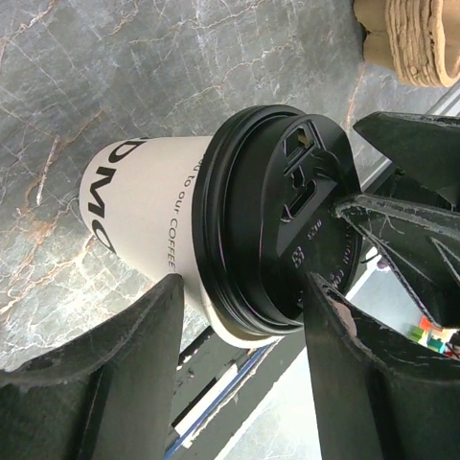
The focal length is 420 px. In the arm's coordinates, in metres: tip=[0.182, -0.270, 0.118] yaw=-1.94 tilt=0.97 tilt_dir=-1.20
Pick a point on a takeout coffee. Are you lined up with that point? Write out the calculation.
Takeout coffee: at (141, 206)
Spot straight below the gripper: (241, 283)
Error right in the picture ≈ -0.010 m
Error up in the picture ≈ 0.023 m
Picture right, in the arm's axes = (cos(yaw), sin(yaw)) = (cos(-1.94), sin(-1.94)) = (-0.361, -0.933)
Picture up, in the arm's axes = (-sin(yaw), cos(yaw)) = (0.933, -0.361)
Move = error right × picture right + error up × picture up = -0.010 × (-0.361, -0.933) + 0.023 × (0.933, -0.361) = (0.025, 0.001) m
Target = tip + move = (0.182, -0.270) + (0.025, 0.001) = (0.207, -0.269) m
Length of the move = √(0.025² + 0.001²) = 0.025 m
Lined up (within 0.02 m)? 0.025 ≥ 0.02, so no
